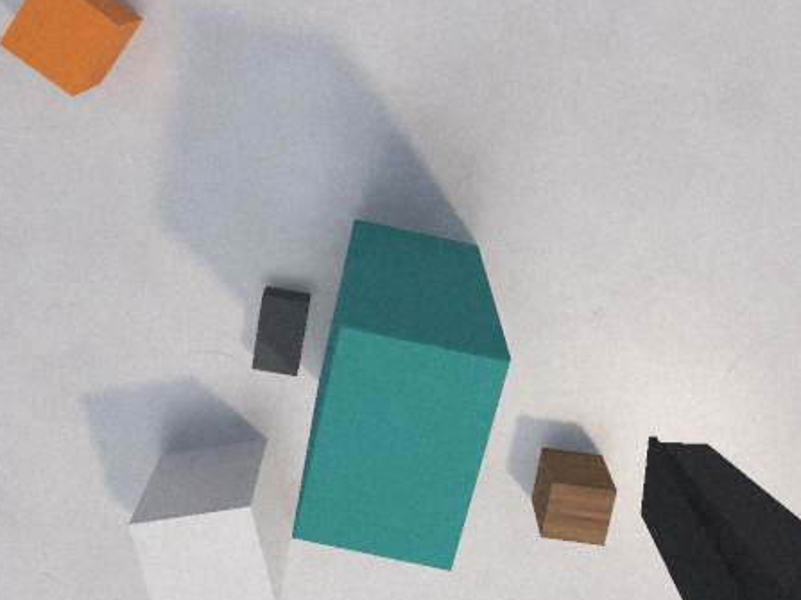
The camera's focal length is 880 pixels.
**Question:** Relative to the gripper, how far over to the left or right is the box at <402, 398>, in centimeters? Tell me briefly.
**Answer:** Looks like 1.8 cm to the right.

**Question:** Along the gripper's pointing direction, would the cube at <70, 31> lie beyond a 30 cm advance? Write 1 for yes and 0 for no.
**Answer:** 0

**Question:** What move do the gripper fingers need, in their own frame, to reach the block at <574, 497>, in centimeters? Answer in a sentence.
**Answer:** Travel 8.7 cm to the right, 13.3 cm down and 20.1 cm forward.

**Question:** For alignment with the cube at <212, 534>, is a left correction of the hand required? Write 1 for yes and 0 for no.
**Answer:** 1

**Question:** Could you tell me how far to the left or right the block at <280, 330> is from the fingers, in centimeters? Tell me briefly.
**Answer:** Close to 2.6 cm to the left.

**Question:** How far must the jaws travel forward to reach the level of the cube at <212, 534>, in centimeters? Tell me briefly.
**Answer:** 18.1 cm forward.

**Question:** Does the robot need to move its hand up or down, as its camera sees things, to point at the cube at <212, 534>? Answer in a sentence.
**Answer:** Go down to aim at the cube at <212, 534>.

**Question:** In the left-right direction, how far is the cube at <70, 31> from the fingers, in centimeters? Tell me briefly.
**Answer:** Best guess: 9.2 cm to the left.

